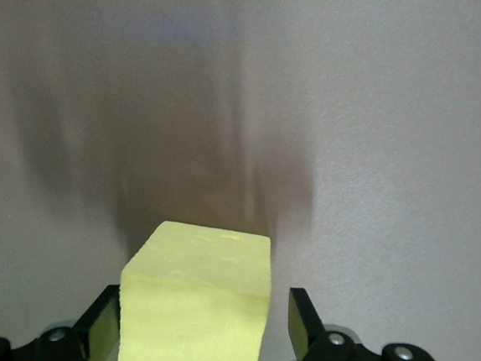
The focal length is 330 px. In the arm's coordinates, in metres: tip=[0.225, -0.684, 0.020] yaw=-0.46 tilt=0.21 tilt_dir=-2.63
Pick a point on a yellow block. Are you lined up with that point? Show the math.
Yellow block: at (196, 312)
Spot straight below the gripper: (206, 307)
Gap right in the picture ≈ 0.002 m
Gap up in the picture ≈ 0.022 m
Picture right, in the arm's axes = (cos(yaw), sin(yaw)) = (cos(-0.46), sin(-0.46)) = (0.896, -0.444)
Picture up, in the arm's axes = (-sin(yaw), cos(yaw)) = (0.444, 0.896)
Move = gap right × picture right + gap up × picture up = 0.002 × (0.896, -0.444) + 0.022 × (0.444, 0.896) = (0.012, 0.019) m
New position = tip + move = (0.225, -0.684) + (0.012, 0.019) = (0.237, -0.665) m
Length of the move = √(0.012² + 0.019²) = 0.022 m
Lined up (within 0.02 m)? 0.022 ≥ 0.02, so no
